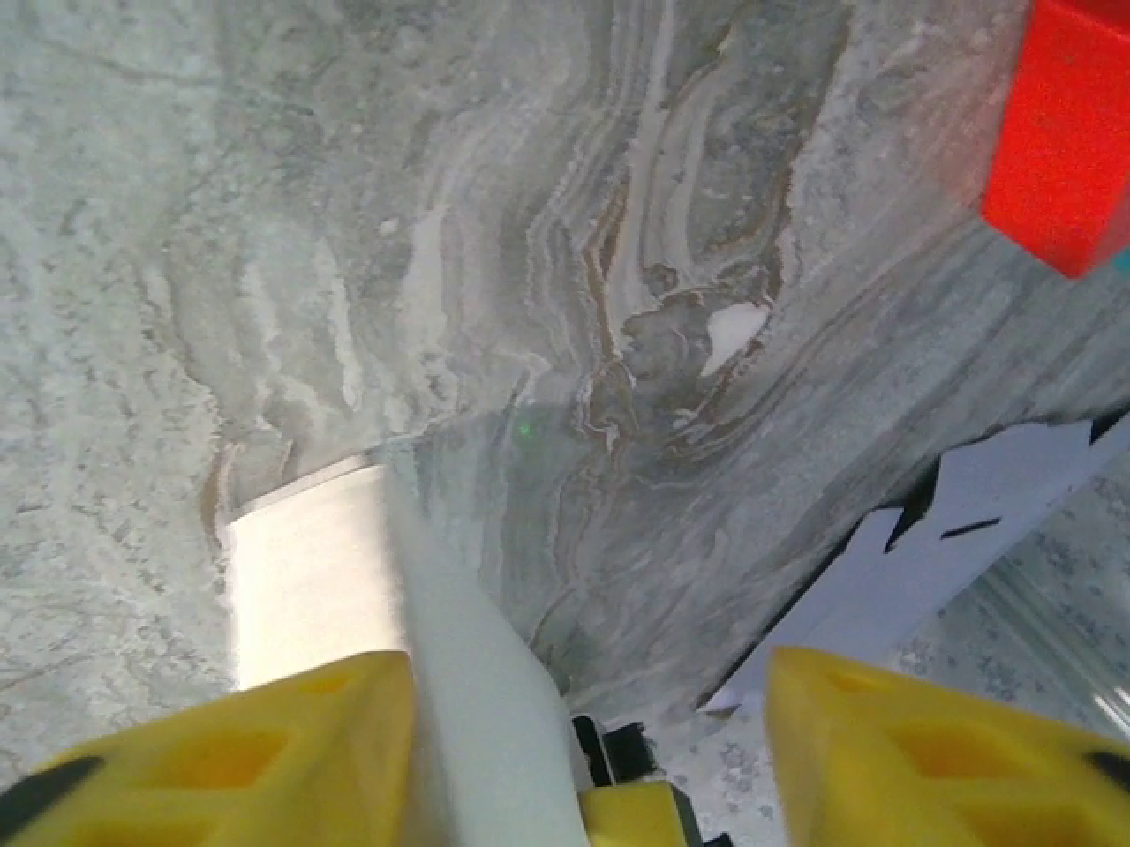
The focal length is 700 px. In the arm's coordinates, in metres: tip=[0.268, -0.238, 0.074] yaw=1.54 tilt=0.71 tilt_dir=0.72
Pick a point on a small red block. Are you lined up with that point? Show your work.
Small red block: pixel (1056, 194)
Spot straight below the gripper: (414, 390)
Offset right in the picture ≈ 0.140 m
Offset up in the picture ≈ 0.003 m
Picture right, in the arm's axes = (cos(yaw), sin(yaw)) = (cos(1.54), sin(1.54)) = (0.031, 1.000)
Picture up, in the arm's axes = (-sin(yaw), cos(yaw)) = (-1.000, 0.031)
Move = offset right * picture right + offset up * picture up = 0.140 * (0.031, 1.000) + 0.003 * (-1.000, 0.031) = (0.001, 0.140) m
Goal = tip + move = (0.268, -0.238) + (0.001, 0.140) = (0.269, -0.098) m
Distance to move = sqrt(0.001^2 + 0.140^2) = 0.140 m
Lined up (within 0.02 m)? 0.140 >= 0.02, so no
